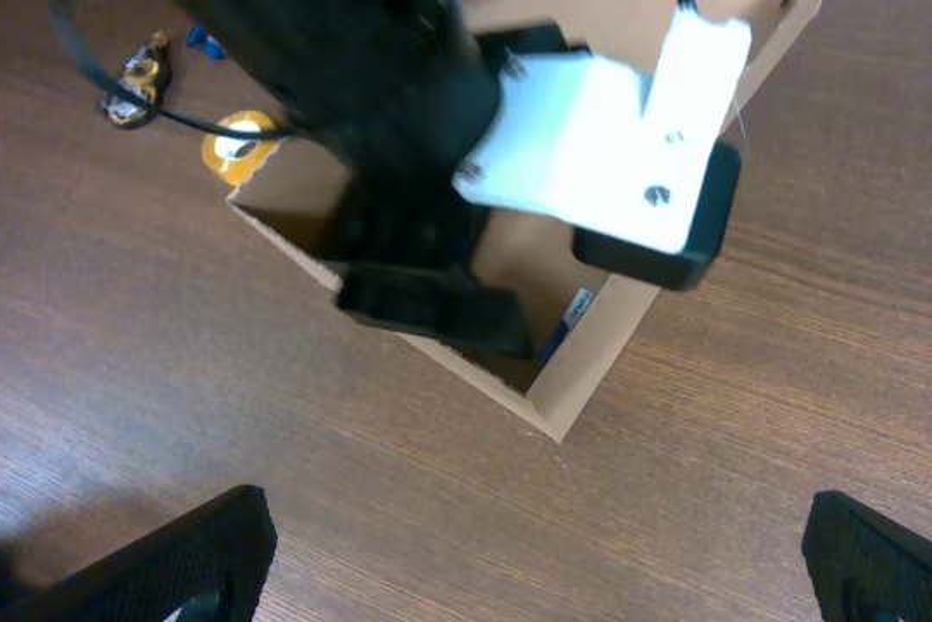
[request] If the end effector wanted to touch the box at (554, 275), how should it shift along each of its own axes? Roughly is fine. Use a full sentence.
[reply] In the end effector's own frame, reaching the box at (554, 275) takes a move of 1 cm to the right, 5 cm down and 25 cm forward.
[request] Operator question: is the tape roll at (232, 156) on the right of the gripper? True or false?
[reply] false
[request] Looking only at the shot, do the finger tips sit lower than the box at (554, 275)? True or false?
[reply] True.
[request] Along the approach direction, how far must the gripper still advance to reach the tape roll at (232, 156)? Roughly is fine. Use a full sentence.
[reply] Along the gripper's pointing direction, the tape roll at (232, 156) lies ahead of the fingertips by 34 cm.
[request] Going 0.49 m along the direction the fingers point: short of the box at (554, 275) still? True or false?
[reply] false
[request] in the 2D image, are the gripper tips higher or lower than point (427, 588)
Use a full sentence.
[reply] The gripper tips are higher in the 2D image.
